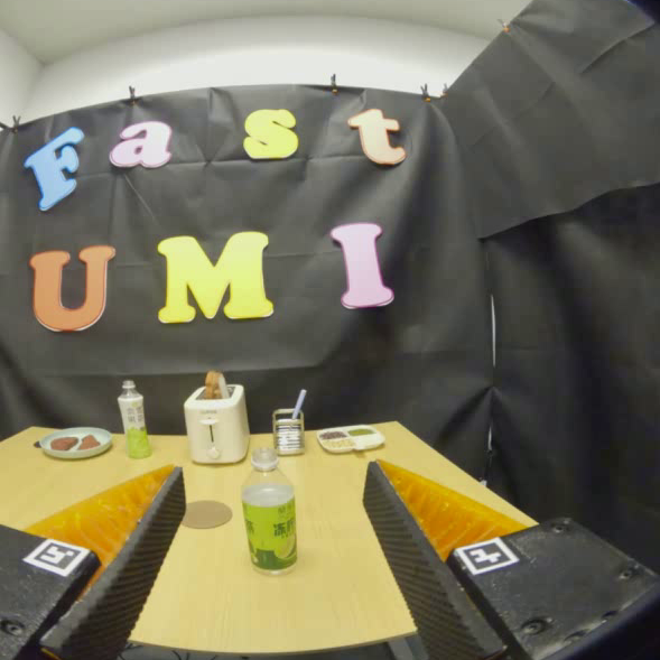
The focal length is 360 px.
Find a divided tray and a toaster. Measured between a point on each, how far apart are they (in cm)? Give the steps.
Divided tray: at (351, 438), depth ≈ 82.1 cm
Toaster: at (217, 424), depth ≈ 75.3 cm
Offset across the image ≈ 31.5 cm
Depth offset = 82.1 − 75.3 = 6.8 cm
Straight-line distance = √(offset across the image² + depth offset²) = √(31.5² + 6.8²) = 32.2 cm
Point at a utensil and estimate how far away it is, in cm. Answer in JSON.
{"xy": [288, 430], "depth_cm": 81.7}
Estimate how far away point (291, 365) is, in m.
1.044
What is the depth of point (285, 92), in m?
1.101
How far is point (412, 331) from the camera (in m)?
1.070
